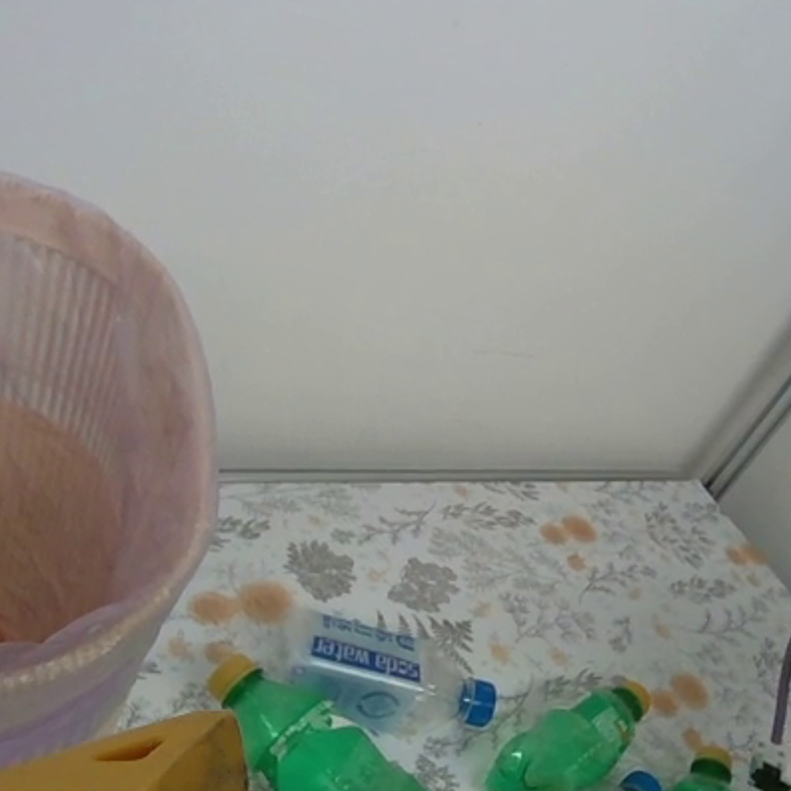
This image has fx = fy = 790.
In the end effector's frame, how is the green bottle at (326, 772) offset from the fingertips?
0.109 meters left, 0.289 meters down and 0.260 meters forward
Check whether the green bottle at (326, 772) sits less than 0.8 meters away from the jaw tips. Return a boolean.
True
